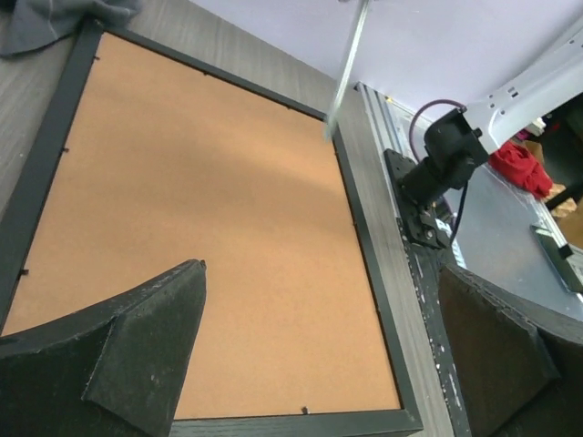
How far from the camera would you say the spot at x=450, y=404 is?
Close to 40.9 cm.
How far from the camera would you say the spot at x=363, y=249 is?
Close to 47.3 cm.
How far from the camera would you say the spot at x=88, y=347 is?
Close to 8.0 cm.
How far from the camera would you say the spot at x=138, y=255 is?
Close to 32.6 cm.
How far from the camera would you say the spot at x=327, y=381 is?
Close to 33.9 cm.
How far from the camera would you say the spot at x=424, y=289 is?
Close to 50.6 cm.
